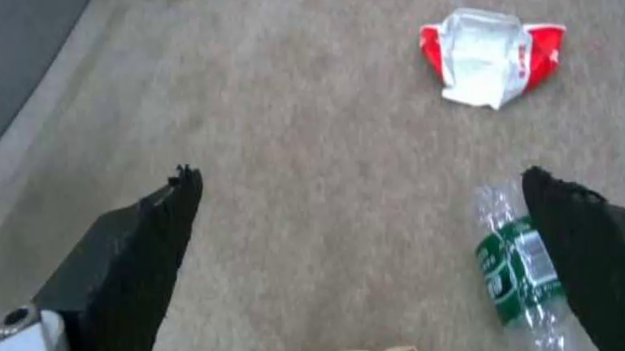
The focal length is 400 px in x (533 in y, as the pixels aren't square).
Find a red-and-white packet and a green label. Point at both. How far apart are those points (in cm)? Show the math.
Red-and-white packet: pixel (492, 58), depth: about 43.6 cm
Green label: pixel (516, 266), depth: about 30.5 cm
Gap across the image: about 15.6 cm
Depth gap = 43.6 - 30.5 = 13.1 cm
Straight-line distance = sqrt(gap across the image^2 + depth gap^2) = sqrt(15.6^2 + 13.1^2) = 20.4 cm
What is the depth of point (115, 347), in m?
0.079
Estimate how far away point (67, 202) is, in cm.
57.8
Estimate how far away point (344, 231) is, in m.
0.434
